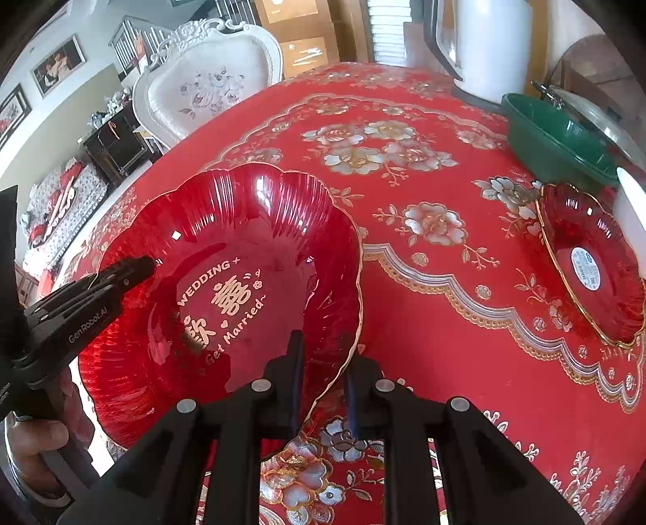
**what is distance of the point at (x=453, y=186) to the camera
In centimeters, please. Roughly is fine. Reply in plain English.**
The distance from the camera to the point at (x=453, y=186) is 19 centimeters.

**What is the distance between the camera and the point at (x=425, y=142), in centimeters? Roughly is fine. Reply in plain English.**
The point at (x=425, y=142) has a depth from the camera of 23 centimeters.

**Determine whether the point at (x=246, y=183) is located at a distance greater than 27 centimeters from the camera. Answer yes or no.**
No.

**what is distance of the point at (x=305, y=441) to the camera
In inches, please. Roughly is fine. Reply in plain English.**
The camera sees the point at (x=305, y=441) at a depth of 4 inches.

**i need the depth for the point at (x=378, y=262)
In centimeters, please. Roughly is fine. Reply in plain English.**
The point at (x=378, y=262) is at a depth of 16 centimeters.

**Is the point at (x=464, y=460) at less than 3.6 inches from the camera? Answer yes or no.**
Yes.

